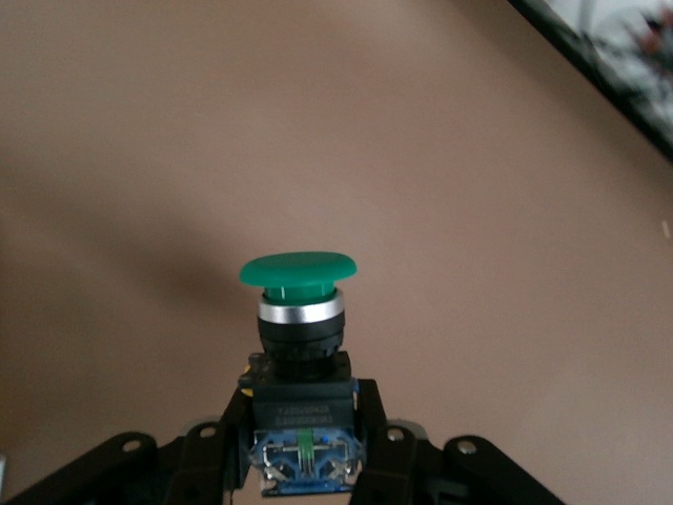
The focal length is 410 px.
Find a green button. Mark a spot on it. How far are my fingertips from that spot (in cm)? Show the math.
Where the fingertips would meet: pixel (312, 402), depth ≈ 16.4 cm
Green button: pixel (292, 278), depth ≈ 12.8 cm
Ahead = object depth − fingertip depth = 12.8 − 16.4 = -3.6 cm
Right of the fingertips ≈ -0.4 cm
Down from the fingertips ≈ -5.2 cm
Total distance = √(ahead² + right² + down²) = √((-3.6)² + (-0.4)² + (-5.2)²) = 6.3 cm
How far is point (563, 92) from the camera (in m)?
0.402
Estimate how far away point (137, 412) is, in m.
0.357
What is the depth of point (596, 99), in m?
0.408
